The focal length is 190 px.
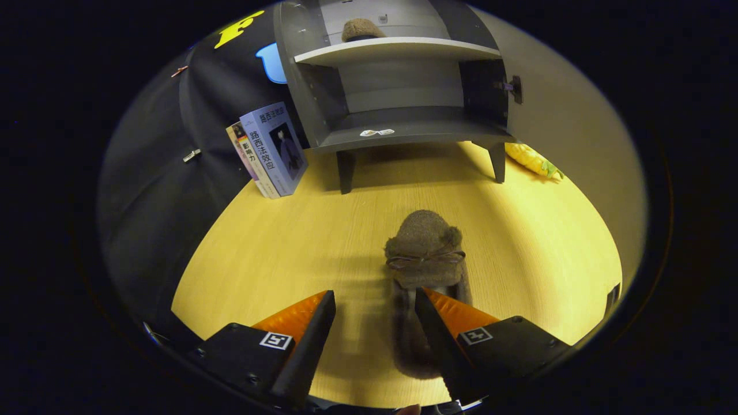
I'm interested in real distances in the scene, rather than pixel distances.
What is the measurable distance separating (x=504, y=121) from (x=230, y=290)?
22.93 inches

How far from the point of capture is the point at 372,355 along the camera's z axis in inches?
5.84

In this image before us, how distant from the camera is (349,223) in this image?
308mm

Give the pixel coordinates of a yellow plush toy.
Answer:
[532,159]

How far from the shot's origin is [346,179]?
0.36m

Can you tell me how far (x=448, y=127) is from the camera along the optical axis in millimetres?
256

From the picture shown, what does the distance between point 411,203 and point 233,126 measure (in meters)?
0.40

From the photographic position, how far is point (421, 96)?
1.343 feet

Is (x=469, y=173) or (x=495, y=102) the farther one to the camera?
(x=469, y=173)

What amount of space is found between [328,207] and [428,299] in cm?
27.1

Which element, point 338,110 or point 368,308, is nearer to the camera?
point 368,308

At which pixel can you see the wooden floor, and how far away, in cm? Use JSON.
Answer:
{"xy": [277, 248], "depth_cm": 29.1}

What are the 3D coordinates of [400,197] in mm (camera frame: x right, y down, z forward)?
(47, -35, 331)

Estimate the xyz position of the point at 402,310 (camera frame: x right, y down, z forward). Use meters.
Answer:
(0.031, 0.118, 0.179)

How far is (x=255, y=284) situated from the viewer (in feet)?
0.79

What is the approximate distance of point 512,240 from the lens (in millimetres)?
221

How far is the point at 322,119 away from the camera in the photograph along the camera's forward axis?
284mm

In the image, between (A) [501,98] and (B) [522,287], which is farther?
(A) [501,98]

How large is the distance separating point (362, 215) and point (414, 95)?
40.9cm
